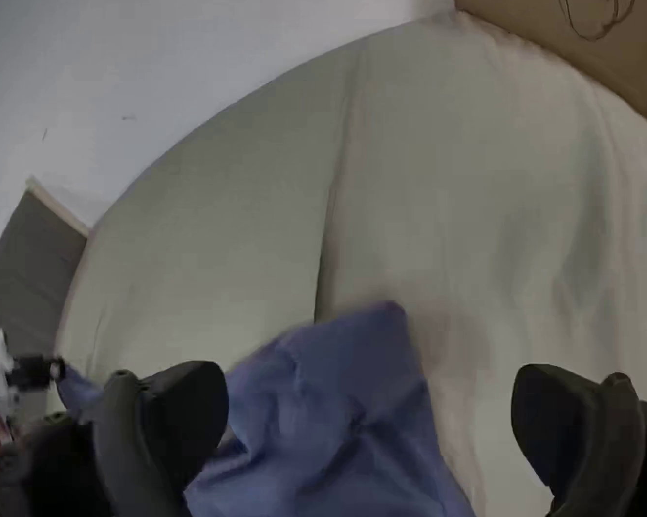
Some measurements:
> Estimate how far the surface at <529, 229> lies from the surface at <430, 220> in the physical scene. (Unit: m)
0.074 meters
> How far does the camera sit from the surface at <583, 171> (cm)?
14.4 centimeters
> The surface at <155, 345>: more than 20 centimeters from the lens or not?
yes
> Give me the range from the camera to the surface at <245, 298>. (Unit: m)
0.251 meters
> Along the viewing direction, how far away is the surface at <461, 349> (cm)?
14.5 centimeters
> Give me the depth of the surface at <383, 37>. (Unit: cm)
45.3 centimeters
